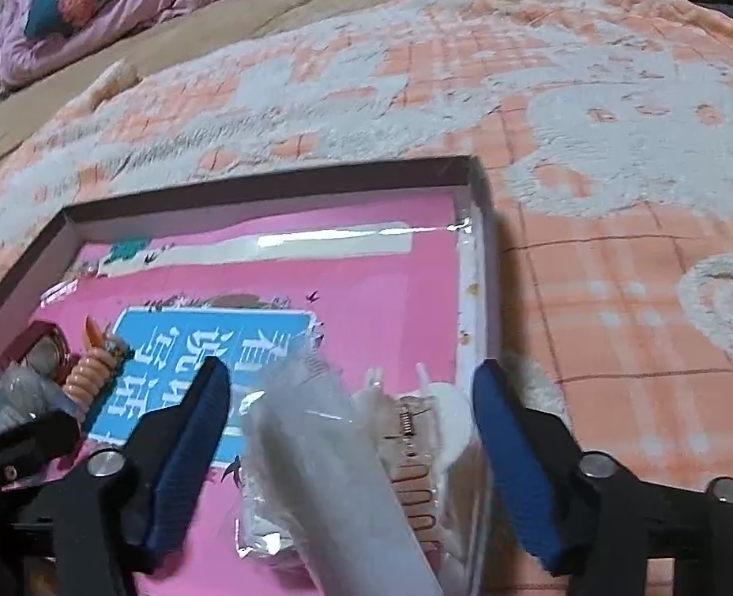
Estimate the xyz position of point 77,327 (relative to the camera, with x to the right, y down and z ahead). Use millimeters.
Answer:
(-181, 23, 266)

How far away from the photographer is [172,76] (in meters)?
0.639

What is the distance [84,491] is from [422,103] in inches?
14.89

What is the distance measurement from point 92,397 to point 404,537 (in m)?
0.180

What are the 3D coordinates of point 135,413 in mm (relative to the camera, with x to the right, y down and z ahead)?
(-110, 57, 210)

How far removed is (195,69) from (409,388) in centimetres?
63.3

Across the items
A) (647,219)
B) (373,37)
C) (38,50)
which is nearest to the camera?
(647,219)

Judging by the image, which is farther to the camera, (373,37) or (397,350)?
(373,37)

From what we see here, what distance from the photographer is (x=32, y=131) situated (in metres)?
0.727

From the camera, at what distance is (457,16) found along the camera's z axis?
0.541 metres

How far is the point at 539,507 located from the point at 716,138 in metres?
0.314

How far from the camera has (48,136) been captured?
0.564 m

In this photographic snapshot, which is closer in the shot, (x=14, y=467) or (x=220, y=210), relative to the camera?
(x=14, y=467)

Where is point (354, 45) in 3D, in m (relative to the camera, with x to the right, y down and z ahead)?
(-0.013, -0.303, 0.530)

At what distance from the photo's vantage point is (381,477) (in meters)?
0.119

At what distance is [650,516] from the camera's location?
0.220ft

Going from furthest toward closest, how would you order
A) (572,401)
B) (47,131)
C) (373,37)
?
(47,131) → (373,37) → (572,401)

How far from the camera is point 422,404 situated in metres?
0.149

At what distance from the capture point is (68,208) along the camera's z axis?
316mm

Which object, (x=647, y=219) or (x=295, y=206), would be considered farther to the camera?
(x=295, y=206)

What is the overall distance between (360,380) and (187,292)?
12.2cm

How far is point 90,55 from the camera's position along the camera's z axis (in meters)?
1.198

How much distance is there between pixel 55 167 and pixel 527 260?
541 millimetres
